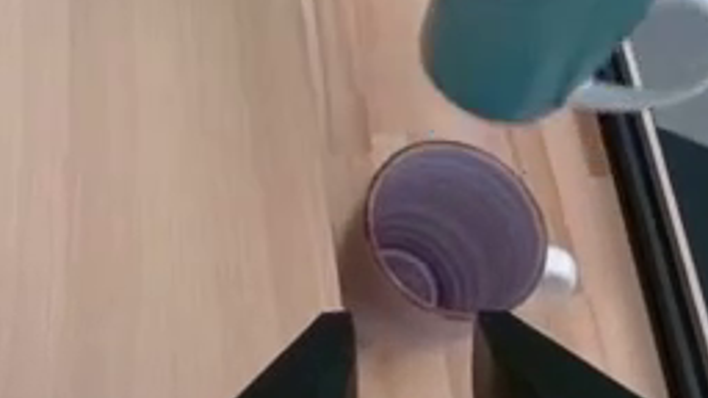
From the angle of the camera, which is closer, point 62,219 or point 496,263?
point 62,219

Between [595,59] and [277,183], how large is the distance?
14.4 centimetres

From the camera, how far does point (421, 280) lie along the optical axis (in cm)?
48.6

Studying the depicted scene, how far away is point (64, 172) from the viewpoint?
0.313m

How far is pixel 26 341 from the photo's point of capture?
0.286 m

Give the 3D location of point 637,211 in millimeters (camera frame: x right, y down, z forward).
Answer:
(171, 7, 550)

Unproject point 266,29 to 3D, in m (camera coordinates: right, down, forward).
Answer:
(-0.035, -0.068, 0.363)

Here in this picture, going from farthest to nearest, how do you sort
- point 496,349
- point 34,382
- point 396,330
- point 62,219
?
point 396,330
point 62,219
point 34,382
point 496,349

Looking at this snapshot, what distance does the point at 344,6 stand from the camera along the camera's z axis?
56.7 cm

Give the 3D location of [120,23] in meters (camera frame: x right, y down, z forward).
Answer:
(-0.090, -0.067, 0.345)

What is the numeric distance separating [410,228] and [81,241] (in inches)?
7.95

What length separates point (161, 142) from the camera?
0.329 m

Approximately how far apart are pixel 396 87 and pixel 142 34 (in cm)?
23.2

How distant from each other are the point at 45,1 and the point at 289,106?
0.329 feet

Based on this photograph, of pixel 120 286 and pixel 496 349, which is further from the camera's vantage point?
pixel 120 286

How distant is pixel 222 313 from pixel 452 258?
7.48 inches

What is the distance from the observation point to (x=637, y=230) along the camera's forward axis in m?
0.548

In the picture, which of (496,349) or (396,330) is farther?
(396,330)

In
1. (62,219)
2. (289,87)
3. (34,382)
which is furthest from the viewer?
(289,87)

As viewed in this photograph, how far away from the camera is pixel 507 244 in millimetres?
430

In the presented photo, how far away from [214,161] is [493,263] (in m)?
0.167

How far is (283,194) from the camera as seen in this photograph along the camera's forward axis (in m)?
0.333

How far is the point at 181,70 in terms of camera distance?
0.344 metres
